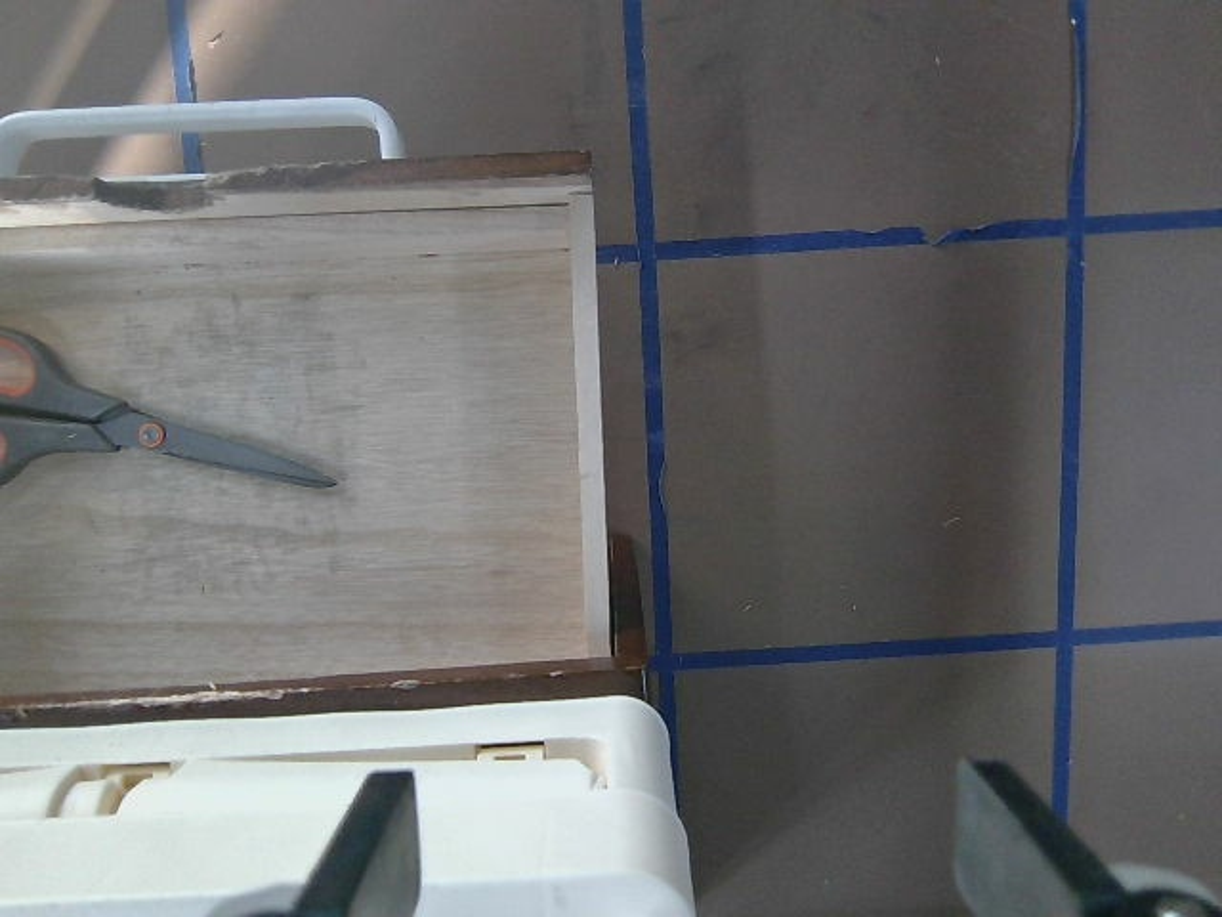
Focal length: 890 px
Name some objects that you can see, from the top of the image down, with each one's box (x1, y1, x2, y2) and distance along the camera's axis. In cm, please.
1. wooden drawer: [0, 155, 643, 722]; 38.0 cm
2. scissors: [0, 329, 336, 487]; 37.2 cm
3. white plastic container: [0, 697, 693, 917]; 23.1 cm

